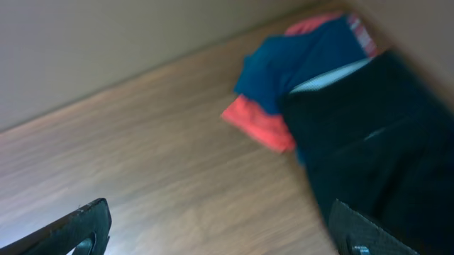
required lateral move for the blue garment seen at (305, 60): right
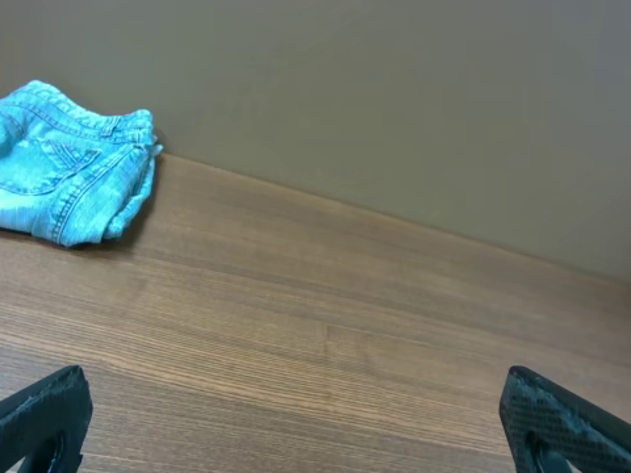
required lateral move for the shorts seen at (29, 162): left
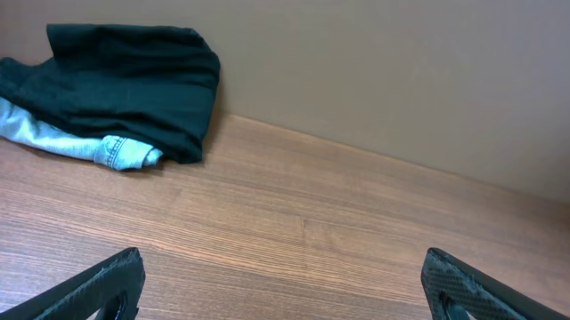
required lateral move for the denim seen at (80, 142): left
